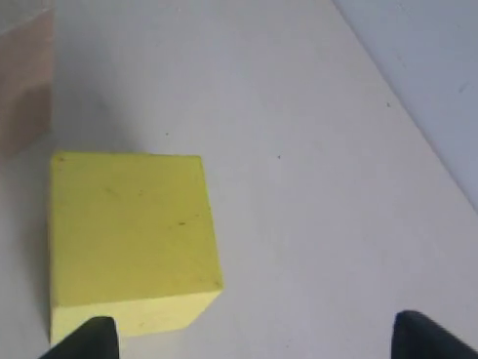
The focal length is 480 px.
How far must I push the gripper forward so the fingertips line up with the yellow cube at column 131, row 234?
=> About 6.1 cm
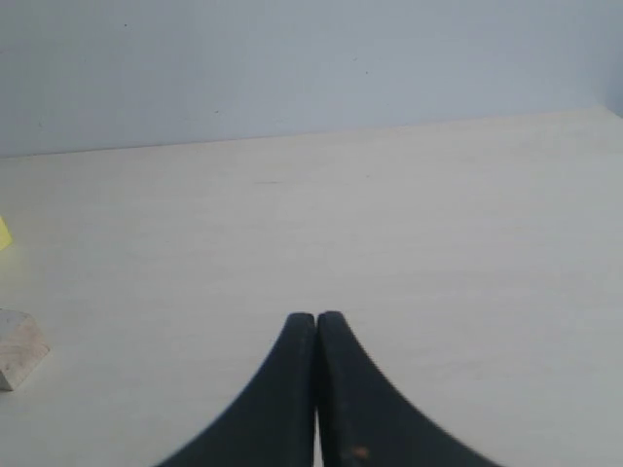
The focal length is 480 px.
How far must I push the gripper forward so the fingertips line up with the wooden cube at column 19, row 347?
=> About 19.0 cm
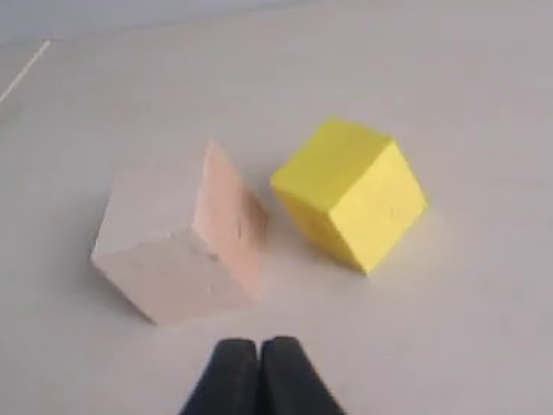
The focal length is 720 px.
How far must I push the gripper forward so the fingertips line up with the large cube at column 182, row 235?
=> About 30.3 cm
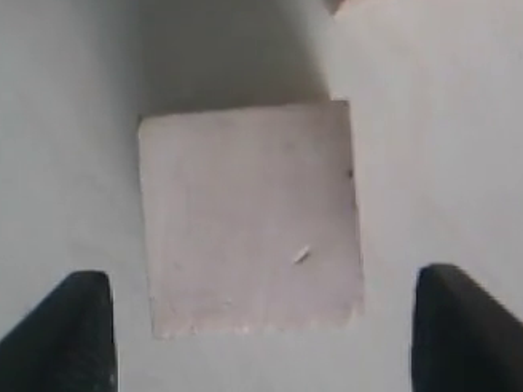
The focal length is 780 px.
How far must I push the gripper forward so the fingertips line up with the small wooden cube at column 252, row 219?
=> About 2.5 cm
